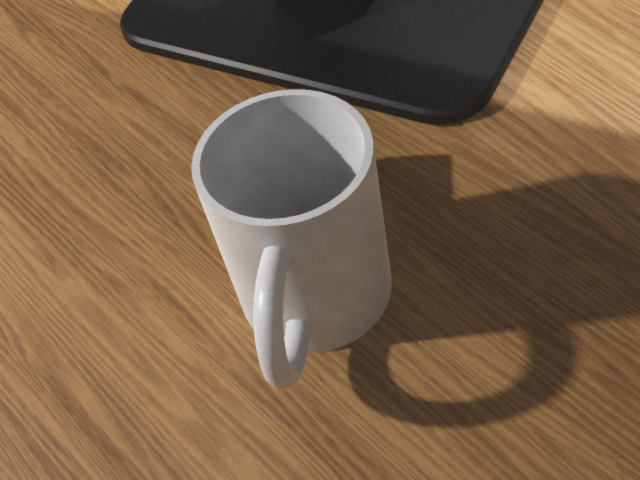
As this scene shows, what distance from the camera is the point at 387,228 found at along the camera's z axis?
39.0 cm

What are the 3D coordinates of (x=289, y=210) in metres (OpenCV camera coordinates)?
(-0.013, -0.013, 0.380)

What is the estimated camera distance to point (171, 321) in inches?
14.79

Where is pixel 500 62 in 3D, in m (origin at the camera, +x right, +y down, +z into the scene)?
(0.089, -0.087, 0.429)

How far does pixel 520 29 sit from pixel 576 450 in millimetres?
223

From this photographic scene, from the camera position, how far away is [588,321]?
1.139 feet

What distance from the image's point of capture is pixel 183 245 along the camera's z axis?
1.314ft

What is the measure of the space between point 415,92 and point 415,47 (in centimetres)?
3.3

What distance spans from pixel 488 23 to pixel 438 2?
0.03 m

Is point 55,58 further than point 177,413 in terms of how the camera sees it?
Yes

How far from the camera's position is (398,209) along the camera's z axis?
0.40 meters

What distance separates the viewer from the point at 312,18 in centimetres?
47.0

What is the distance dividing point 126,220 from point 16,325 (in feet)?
0.23

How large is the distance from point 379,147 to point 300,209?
0.205 ft

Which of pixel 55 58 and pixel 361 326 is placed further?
pixel 55 58

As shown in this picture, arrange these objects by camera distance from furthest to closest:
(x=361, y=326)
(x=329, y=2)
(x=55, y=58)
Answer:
(x=55, y=58) > (x=329, y=2) > (x=361, y=326)

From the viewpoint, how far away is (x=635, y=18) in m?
0.45

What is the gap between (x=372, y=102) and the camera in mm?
428

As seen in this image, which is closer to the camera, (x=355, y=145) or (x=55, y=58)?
(x=355, y=145)

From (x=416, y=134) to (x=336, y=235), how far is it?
136mm

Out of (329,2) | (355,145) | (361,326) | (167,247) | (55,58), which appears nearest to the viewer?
(355,145)

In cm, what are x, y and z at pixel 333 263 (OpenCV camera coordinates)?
(0.5, 0.8, 31.3)

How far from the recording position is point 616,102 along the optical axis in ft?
1.36
